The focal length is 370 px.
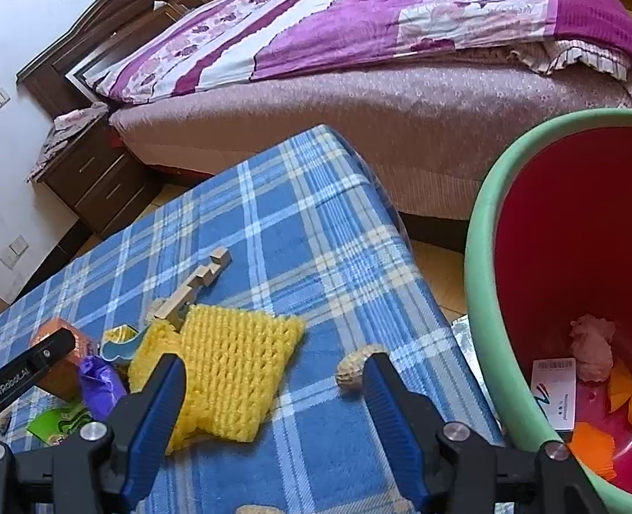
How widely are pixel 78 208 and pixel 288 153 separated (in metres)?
1.52

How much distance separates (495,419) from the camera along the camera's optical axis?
0.14 m

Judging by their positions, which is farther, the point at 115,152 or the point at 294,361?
the point at 115,152

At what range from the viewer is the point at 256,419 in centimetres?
17.2

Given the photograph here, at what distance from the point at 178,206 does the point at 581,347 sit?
44.3 centimetres

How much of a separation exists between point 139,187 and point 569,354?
1.78m

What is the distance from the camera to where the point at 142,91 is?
1335 millimetres

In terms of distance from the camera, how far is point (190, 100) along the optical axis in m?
1.03

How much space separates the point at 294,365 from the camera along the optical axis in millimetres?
198

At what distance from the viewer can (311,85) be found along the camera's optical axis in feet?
2.31

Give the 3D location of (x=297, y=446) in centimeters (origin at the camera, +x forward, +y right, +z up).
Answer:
(16.6, -0.7, -9.4)

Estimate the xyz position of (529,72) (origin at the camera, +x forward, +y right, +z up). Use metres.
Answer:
(0.434, 0.330, 0.274)

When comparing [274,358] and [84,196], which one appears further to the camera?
[84,196]

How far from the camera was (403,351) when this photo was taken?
17.9 cm

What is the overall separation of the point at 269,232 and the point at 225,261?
0.04 m

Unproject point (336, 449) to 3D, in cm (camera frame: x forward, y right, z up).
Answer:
(15.9, 1.2, -9.1)

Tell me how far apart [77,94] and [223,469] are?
205.5 cm

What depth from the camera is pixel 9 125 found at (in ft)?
4.25

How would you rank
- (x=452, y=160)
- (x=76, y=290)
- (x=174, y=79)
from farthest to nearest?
(x=174, y=79) > (x=452, y=160) > (x=76, y=290)

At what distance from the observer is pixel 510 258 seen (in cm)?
19.5

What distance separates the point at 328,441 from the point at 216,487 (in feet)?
0.22

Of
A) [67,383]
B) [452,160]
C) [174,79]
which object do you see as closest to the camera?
[67,383]

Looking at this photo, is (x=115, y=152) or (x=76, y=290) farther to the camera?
(x=115, y=152)
